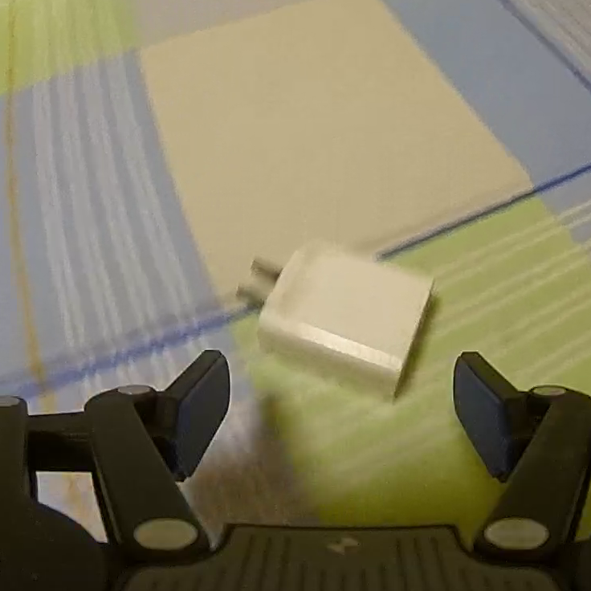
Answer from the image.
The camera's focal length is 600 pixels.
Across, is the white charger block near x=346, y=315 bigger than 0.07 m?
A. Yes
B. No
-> B
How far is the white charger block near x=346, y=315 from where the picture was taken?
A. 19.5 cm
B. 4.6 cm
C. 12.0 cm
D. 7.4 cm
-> A
